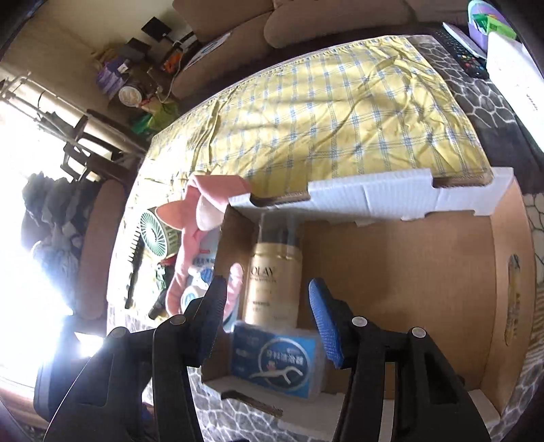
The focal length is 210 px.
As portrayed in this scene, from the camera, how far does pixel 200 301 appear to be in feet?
0.306

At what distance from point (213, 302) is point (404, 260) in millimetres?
149

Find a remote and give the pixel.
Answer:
(459,51)

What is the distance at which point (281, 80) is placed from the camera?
32.1 centimetres

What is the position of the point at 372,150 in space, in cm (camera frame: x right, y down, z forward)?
(11.2, -8.0, 19.3)

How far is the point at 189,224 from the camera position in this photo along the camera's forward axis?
0.260 metres

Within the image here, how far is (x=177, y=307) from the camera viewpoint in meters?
0.250

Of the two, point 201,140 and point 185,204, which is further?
point 201,140

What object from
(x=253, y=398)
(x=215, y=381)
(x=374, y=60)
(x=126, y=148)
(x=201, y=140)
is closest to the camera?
(x=253, y=398)

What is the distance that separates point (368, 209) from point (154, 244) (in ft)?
0.987

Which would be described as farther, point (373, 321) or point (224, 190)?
point (224, 190)

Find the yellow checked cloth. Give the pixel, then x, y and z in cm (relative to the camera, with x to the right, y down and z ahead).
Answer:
(340, 112), at (9.4, -14.6, 22.8)

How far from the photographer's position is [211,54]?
0.720m

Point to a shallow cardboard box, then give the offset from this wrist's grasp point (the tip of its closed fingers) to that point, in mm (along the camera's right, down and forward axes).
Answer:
[407, 271], offset (115, 1, 12)

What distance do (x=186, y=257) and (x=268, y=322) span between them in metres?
0.151

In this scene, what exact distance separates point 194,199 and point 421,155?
278mm

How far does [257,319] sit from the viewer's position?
0.155m

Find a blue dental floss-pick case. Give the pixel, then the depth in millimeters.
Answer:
(275, 360), 142 millimeters

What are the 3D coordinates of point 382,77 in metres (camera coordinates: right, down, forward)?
(0.165, -0.212, 0.208)

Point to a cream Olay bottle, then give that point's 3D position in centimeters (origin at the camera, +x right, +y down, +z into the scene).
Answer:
(273, 285), at (0.5, 4.8, 16.3)

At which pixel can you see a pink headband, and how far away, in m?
(201, 218), 0.236 m

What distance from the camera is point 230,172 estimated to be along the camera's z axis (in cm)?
29.8

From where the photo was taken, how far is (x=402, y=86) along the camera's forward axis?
18.7cm
